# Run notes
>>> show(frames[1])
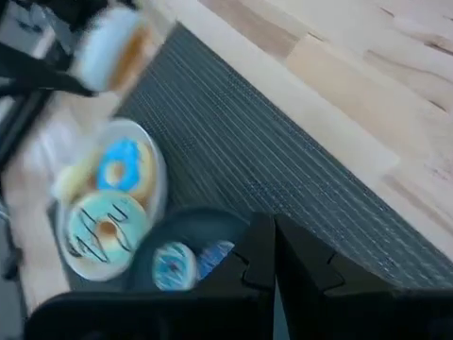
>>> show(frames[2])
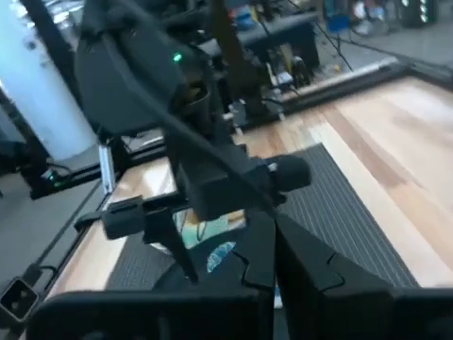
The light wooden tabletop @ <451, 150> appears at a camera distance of forty centimetres.
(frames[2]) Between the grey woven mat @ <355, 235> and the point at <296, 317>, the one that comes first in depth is the point at <296, 317>.
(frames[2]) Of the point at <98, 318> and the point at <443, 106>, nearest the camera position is the point at <98, 318>.
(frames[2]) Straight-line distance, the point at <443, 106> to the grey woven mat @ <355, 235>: thirty-four centimetres.
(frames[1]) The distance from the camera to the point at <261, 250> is eight centimetres.
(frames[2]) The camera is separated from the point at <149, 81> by eighteen centimetres.
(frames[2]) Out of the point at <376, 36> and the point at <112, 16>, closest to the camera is the point at <112, 16>.
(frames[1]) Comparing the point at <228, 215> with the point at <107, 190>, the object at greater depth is the point at <107, 190>.
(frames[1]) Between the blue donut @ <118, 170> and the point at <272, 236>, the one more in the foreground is the point at <272, 236>.
